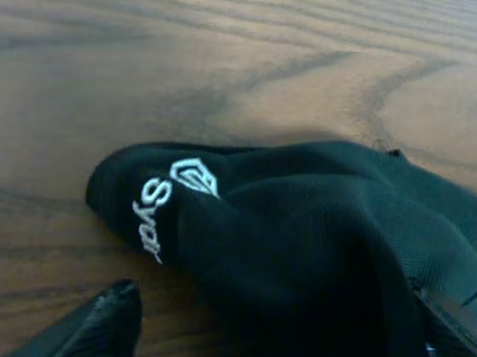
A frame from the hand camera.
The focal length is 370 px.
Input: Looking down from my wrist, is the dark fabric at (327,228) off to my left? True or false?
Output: false
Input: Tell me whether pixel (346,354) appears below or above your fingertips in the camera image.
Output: below
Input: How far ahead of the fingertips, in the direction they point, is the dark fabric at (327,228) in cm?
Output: 1.7 centimeters
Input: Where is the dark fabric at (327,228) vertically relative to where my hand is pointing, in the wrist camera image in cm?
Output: up 1.0 centimeters
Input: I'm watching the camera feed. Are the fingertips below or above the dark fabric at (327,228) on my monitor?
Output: below
